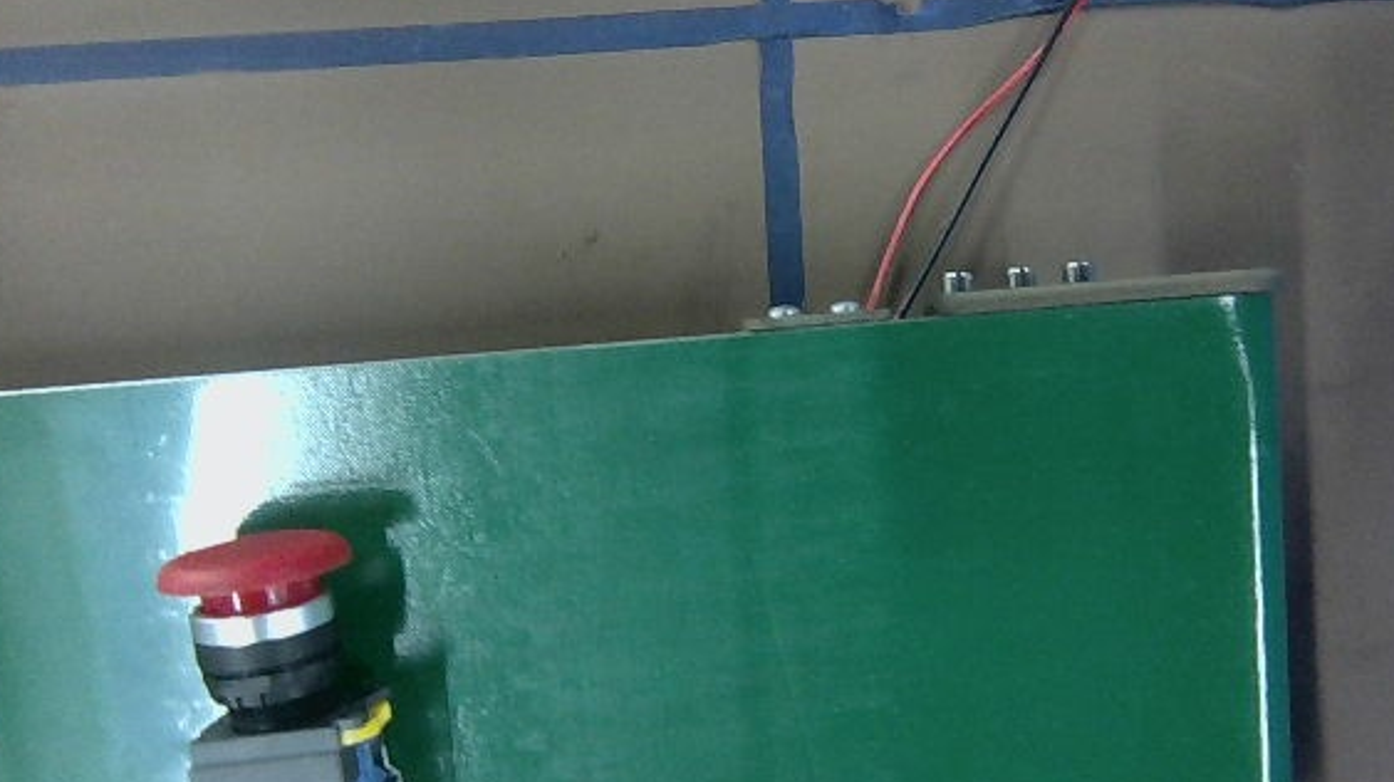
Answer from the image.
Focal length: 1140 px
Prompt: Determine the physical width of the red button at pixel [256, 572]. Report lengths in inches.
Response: 0.7 in.

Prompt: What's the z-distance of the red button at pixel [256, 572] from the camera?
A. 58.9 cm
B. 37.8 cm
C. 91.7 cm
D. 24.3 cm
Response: D

